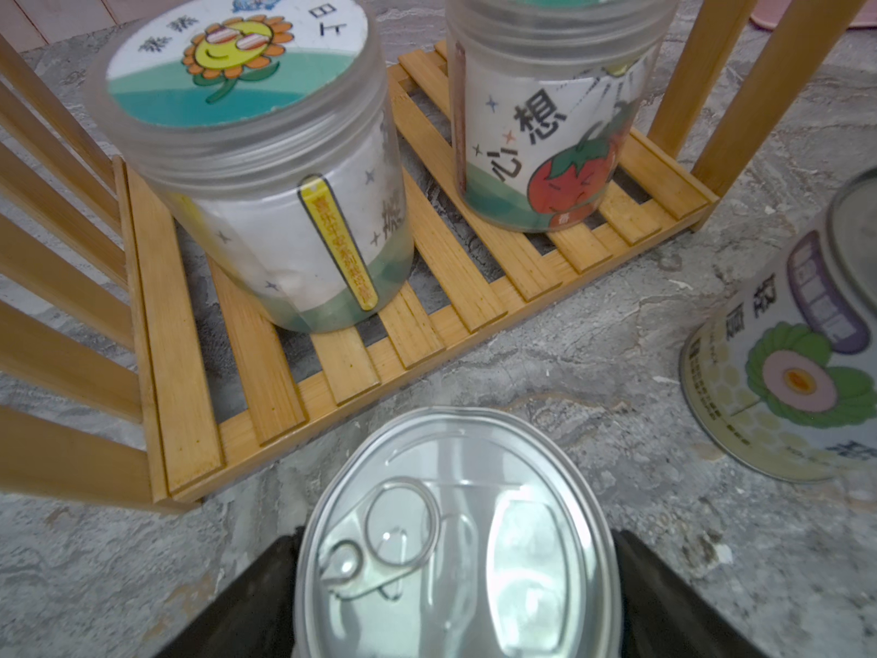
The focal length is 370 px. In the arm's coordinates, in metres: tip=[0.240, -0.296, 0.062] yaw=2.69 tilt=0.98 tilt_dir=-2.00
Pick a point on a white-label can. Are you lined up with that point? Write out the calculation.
White-label can: pixel (451, 542)
Spot straight below the gripper: (454, 545)
Error right in the picture ≈ 0.000 m
Error up in the picture ≈ 0.000 m
Picture right, in the arm's axes = (cos(yaw), sin(yaw)) = (cos(2.69), sin(2.69)) = (-0.900, 0.436)
Picture up, in the arm's axes = (-sin(yaw), cos(yaw)) = (-0.436, -0.900)
Move = error right × picture right + error up × picture up = 0.000 × (-0.900, 0.436) + 0.000 × (-0.436, -0.900) = (0.000, 0.000) m
Target = tip + move = (0.240, -0.296) + (0.000, 0.000) = (0.240, -0.296) m
Length of the move = √(0.000² + 0.000²) = 0.000 m
Lined up (within 0.02 m)? 0.000 < 0.02, so yes
